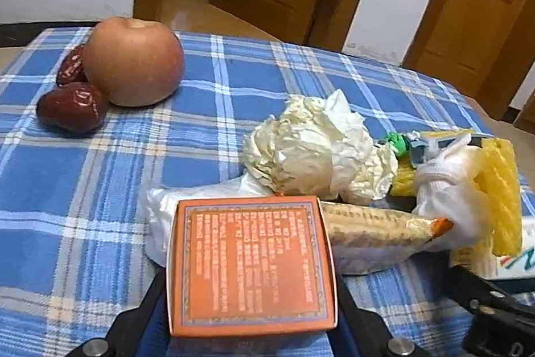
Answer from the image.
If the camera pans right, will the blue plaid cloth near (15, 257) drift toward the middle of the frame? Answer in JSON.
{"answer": "no"}

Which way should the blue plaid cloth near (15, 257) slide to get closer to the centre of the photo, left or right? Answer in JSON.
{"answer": "right"}

